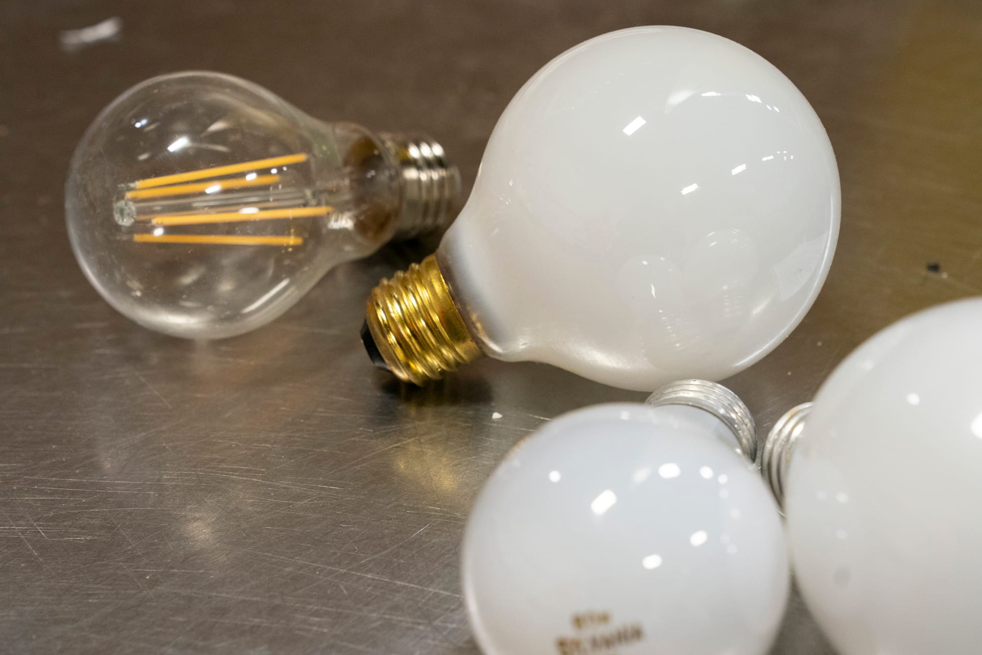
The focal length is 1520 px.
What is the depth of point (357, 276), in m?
0.447
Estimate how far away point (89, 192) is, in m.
0.379
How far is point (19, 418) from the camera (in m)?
0.395
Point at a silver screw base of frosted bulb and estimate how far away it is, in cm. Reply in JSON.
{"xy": [713, 406], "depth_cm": 33.2}
